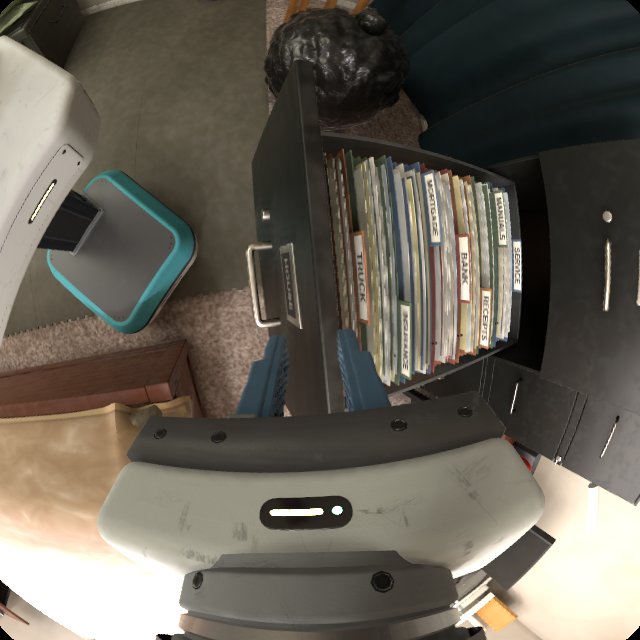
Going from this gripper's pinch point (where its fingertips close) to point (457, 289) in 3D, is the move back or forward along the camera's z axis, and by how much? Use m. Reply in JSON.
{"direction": "forward", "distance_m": 0.194}

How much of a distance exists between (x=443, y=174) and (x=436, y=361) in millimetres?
288

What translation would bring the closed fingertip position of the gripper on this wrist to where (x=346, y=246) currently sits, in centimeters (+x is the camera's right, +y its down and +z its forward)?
(3.3, -9.5, 11.6)

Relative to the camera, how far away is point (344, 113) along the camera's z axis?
82.8cm

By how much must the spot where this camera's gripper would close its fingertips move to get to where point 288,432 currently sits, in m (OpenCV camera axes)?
(-0.004, 0.015, -0.095)

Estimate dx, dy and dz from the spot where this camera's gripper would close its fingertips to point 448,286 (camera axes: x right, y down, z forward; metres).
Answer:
(0.187, -0.064, 0.185)

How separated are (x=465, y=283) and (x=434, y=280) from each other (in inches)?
1.96

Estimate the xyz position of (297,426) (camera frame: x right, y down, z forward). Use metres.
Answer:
(-0.006, 0.030, 0.070)

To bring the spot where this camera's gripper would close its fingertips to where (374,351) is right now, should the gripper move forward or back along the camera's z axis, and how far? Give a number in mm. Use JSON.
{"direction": "forward", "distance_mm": 151}

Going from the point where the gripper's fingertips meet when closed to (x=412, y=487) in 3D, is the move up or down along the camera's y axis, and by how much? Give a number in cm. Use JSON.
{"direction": "down", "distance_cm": 2.0}

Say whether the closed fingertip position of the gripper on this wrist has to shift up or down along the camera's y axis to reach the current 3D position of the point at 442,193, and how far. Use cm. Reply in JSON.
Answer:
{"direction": "up", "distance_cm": 19.3}

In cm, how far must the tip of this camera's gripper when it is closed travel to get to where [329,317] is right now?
5.8

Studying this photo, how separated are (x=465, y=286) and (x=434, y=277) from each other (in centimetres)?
5.1

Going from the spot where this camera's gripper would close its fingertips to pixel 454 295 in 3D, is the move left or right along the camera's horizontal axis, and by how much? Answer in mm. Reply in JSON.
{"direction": "right", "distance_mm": 202}

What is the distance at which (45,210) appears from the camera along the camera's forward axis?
0.144 meters

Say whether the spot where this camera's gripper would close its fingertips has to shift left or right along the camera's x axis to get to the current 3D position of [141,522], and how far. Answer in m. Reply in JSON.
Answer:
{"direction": "left", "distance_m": 0.036}

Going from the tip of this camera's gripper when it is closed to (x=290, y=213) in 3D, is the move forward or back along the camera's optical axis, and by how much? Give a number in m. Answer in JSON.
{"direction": "forward", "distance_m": 0.077}

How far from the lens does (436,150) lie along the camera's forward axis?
112.0 centimetres

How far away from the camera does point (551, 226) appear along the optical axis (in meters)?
0.335

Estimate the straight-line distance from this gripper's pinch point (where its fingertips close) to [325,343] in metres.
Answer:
0.057
